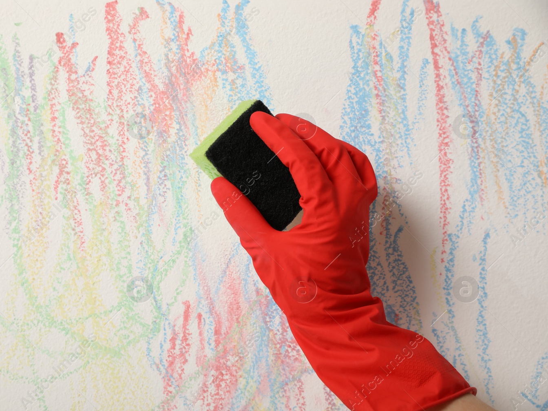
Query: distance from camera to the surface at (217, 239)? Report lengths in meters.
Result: 0.391 m
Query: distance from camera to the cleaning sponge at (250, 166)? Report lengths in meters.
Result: 0.330 m
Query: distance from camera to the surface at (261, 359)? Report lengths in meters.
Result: 0.387 m
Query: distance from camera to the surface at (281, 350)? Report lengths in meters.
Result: 0.387 m
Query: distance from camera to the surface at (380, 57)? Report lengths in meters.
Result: 0.396 m
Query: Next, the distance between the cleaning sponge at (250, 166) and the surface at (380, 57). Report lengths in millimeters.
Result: 172 mm
